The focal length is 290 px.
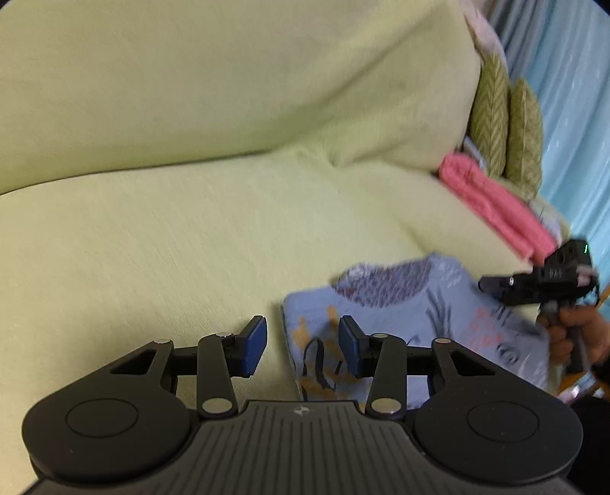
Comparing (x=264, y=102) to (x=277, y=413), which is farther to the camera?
(x=264, y=102)

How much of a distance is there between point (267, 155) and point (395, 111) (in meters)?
0.253

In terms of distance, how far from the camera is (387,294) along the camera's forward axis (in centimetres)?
18.8

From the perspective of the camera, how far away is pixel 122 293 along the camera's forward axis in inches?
6.36

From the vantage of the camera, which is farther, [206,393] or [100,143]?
[100,143]

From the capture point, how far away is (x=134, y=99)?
0.215 meters

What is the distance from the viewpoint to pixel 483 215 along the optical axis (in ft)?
2.044

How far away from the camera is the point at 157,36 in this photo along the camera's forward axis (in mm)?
182

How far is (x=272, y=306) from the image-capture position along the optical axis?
8.01 inches

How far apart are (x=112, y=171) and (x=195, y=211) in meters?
0.116

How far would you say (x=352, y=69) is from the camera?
1.141ft

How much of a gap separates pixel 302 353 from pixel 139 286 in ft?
0.383

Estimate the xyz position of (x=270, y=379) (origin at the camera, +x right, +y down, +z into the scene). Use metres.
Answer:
(-0.019, 0.069, 0.152)

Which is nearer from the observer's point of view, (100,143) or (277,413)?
(277,413)

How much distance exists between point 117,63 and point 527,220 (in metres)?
0.815

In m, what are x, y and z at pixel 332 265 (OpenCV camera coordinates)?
(0.026, 0.006, 0.264)

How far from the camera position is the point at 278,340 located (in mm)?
175

